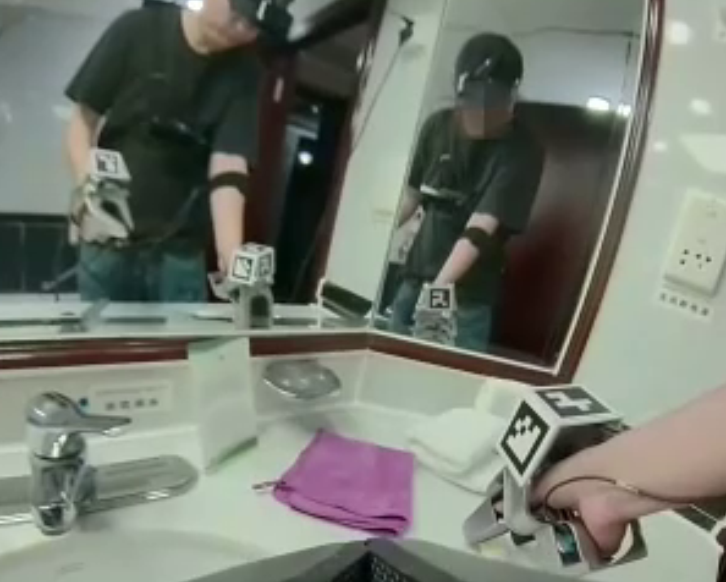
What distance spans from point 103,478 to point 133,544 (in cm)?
9.7

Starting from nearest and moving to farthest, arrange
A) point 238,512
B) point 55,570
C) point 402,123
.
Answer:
point 55,570 → point 238,512 → point 402,123

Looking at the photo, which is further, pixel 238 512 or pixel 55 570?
pixel 238 512

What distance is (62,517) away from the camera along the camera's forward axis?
0.18m

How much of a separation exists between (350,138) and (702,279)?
104.3 centimetres

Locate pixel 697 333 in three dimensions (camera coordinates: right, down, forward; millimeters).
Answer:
(526, 48, 457)

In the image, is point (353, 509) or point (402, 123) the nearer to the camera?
point (353, 509)

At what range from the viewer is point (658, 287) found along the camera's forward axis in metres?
0.51

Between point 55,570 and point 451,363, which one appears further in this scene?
point 451,363

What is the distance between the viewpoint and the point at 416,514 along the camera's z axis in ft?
1.24

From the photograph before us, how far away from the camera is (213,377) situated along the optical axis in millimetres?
395

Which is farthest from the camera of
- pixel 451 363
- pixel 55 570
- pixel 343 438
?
pixel 451 363

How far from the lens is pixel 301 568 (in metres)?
0.08

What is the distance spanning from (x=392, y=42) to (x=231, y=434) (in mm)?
1171

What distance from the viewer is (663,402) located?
0.48 metres

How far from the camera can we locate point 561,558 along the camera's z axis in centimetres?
21.0

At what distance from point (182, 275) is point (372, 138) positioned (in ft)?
2.28

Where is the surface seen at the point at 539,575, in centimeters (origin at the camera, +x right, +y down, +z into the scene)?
(4.5, 7.0, 7.0)

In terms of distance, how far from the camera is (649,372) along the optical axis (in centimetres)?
51.0

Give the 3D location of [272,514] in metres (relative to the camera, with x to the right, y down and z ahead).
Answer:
(-0.097, 0.233, 0.335)

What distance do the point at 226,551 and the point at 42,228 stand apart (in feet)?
8.00

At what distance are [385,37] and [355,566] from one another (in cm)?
133.3

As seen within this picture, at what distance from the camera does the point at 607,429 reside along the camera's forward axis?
0.25 meters
